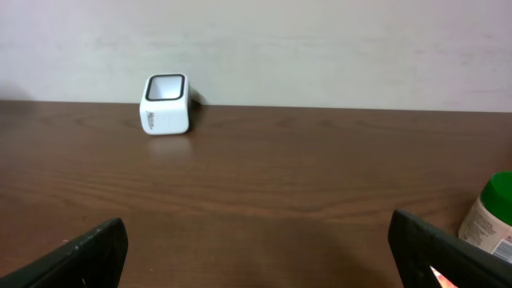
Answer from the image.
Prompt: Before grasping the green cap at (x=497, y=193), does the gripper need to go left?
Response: No.

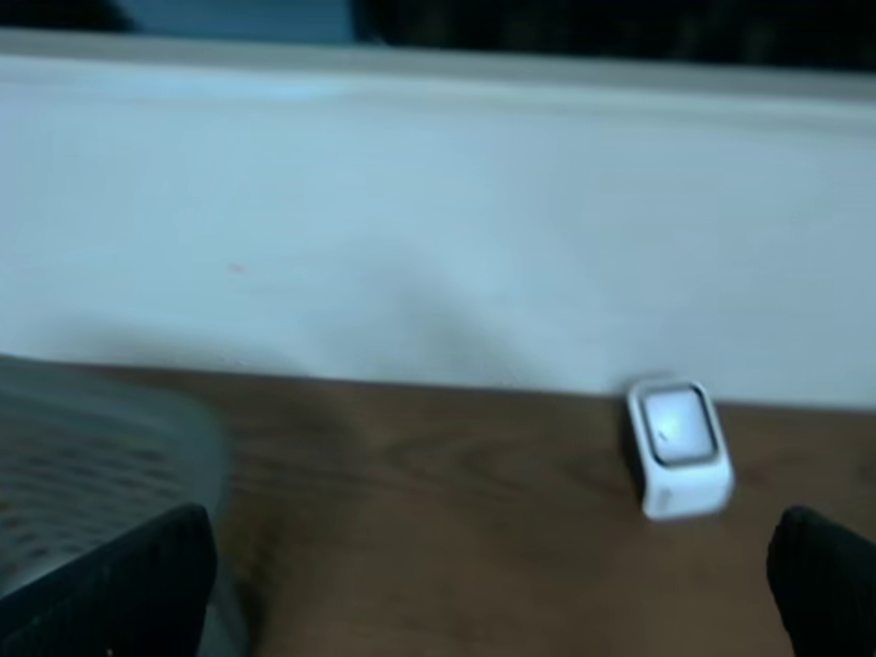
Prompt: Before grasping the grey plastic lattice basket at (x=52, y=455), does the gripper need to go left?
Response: Yes.

